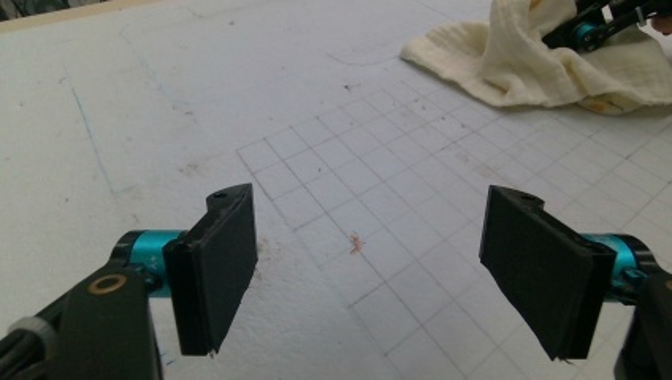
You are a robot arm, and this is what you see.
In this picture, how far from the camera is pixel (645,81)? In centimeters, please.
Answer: 24.3 centimeters
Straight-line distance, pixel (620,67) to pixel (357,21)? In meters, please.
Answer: 0.220 meters
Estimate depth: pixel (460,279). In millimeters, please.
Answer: 159 millimeters
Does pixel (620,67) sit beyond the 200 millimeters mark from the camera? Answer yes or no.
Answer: Yes
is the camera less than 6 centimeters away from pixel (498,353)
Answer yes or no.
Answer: No
